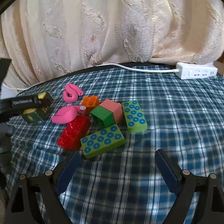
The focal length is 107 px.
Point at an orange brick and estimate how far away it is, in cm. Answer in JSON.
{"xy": [90, 101], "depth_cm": 19.6}
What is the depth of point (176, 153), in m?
0.125
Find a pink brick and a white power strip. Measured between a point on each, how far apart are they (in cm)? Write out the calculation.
Pink brick: at (113, 107), depth ≈ 15.8 cm
White power strip: at (196, 70), depth ≈ 21.9 cm
Offset in the image plane ≈ 26.7 cm
Depth offset = 21.9 - 15.8 = 6.1 cm
Total distance = √(offset in the image plane² + depth offset²) = √(26.7² + 6.1²) = 27.4 cm
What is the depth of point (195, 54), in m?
0.182
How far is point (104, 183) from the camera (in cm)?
11.6
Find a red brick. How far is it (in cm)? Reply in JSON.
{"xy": [74, 132], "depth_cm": 15.2}
